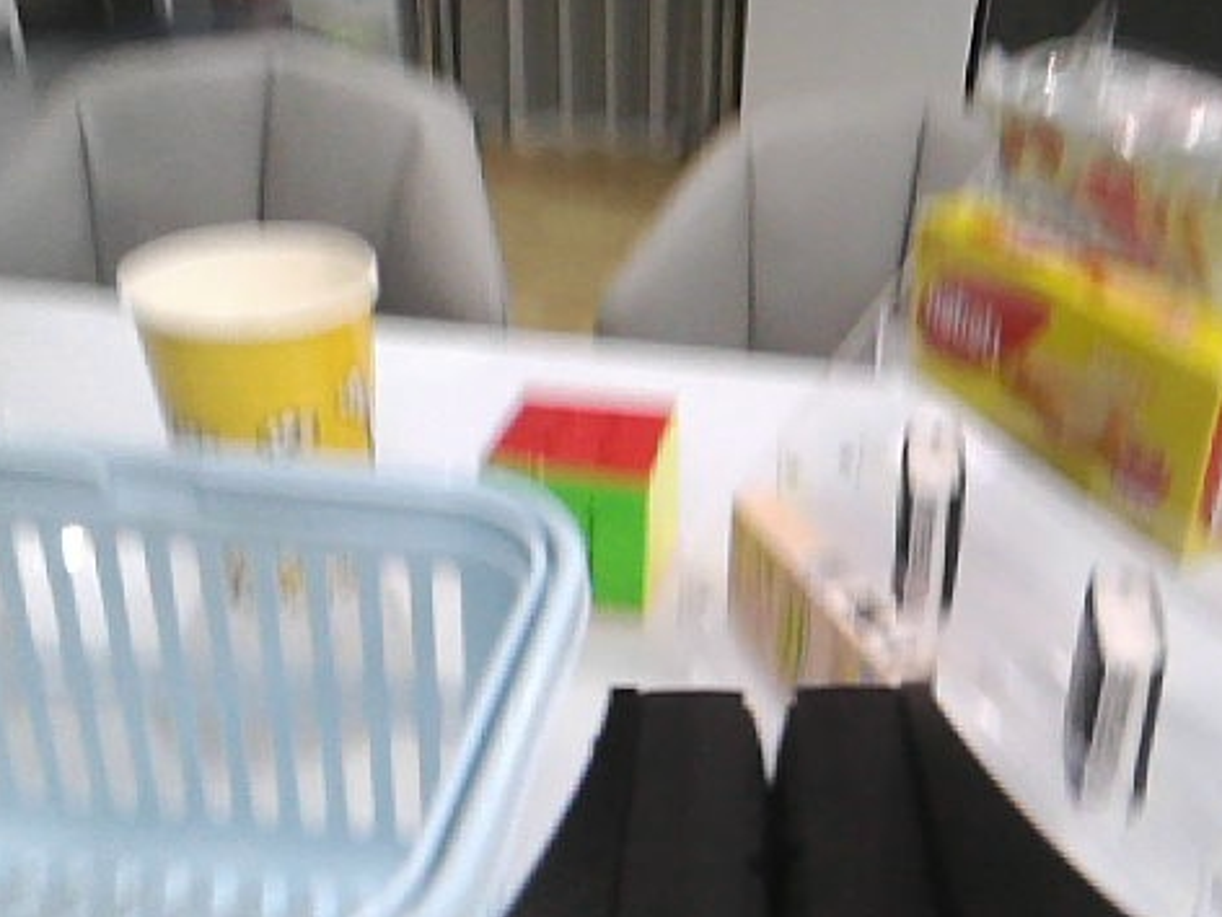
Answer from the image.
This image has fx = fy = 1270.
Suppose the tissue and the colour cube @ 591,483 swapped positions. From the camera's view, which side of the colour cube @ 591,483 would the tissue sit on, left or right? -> left
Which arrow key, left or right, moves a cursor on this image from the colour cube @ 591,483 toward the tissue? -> right
